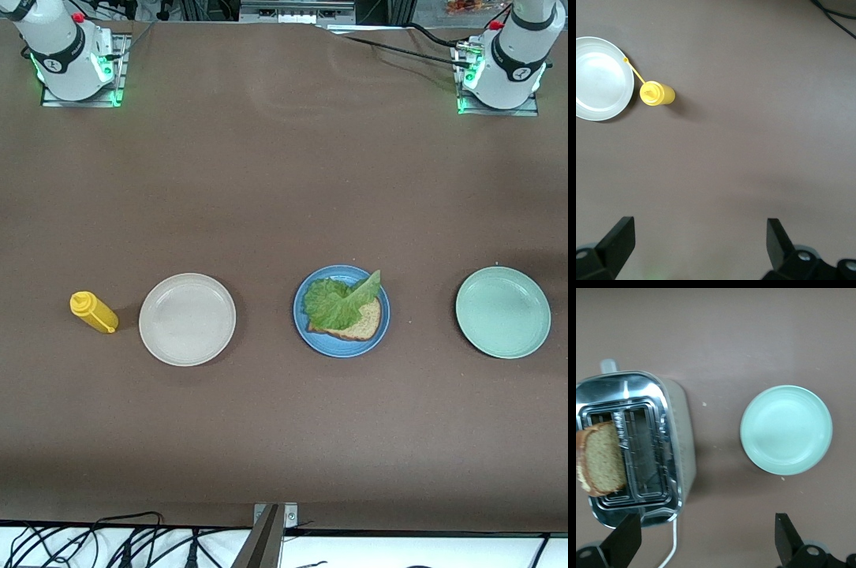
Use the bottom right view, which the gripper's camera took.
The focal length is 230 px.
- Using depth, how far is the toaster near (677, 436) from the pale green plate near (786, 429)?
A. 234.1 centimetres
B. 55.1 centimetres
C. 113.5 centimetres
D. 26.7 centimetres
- D
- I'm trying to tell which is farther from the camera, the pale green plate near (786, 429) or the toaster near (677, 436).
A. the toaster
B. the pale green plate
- B
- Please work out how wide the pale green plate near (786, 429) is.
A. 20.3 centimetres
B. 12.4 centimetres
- A
